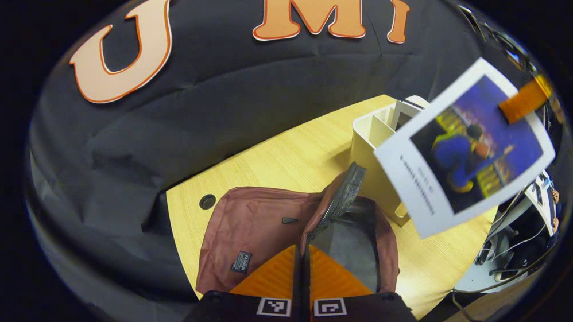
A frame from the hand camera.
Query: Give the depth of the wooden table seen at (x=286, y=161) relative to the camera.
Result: Somewhere near 0.582 m.
